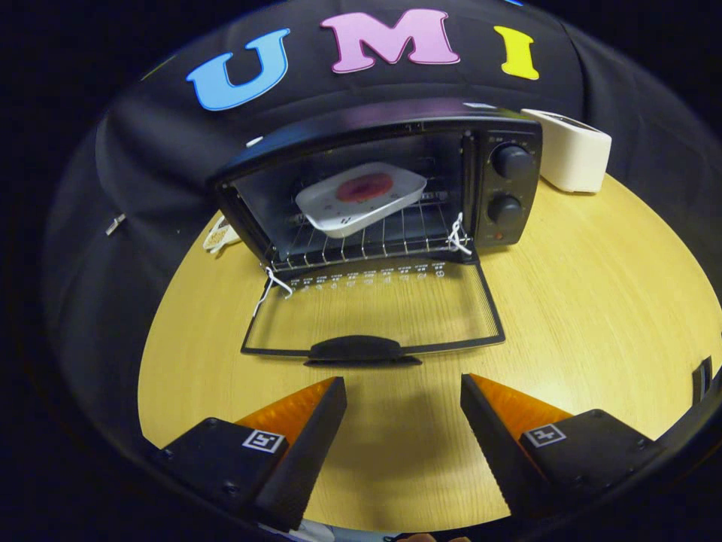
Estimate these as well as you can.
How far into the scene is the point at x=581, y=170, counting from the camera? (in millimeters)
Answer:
264
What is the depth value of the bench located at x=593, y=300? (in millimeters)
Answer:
195
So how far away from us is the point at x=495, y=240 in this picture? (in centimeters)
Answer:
25.1
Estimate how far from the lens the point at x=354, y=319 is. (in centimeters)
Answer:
27.5
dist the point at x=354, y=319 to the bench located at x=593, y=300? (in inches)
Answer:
11.6
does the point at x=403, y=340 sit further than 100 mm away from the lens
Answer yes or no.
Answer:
yes
